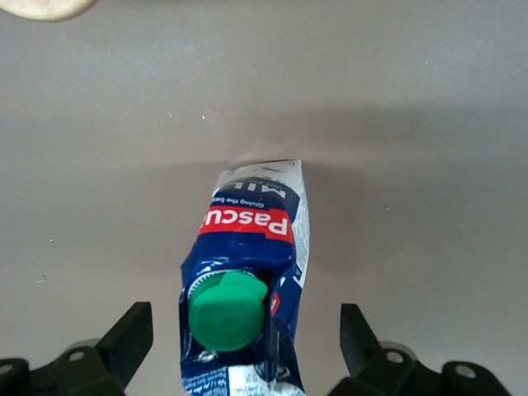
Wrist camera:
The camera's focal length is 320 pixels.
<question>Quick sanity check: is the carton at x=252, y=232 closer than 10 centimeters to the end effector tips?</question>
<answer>yes</answer>
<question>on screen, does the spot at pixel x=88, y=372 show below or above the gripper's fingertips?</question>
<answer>below</answer>
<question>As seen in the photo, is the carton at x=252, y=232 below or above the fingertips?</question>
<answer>above</answer>
